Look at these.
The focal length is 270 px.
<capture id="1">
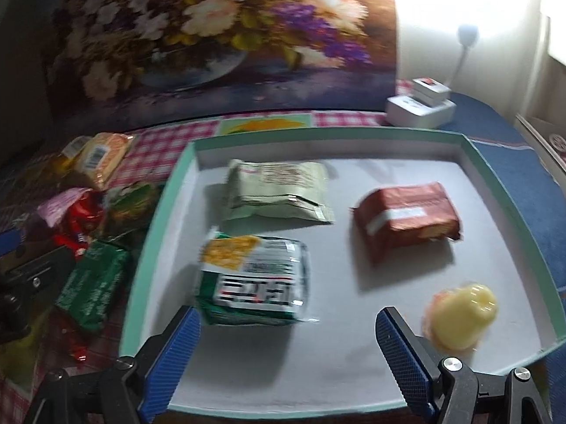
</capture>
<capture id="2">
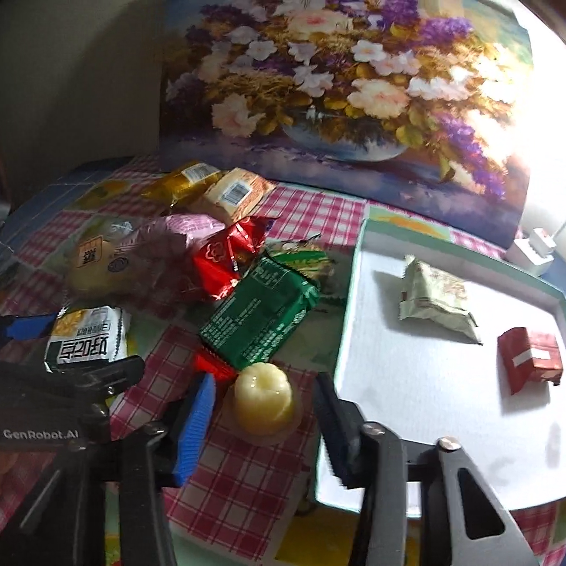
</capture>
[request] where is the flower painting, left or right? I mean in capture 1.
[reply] left
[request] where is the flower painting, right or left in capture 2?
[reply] right
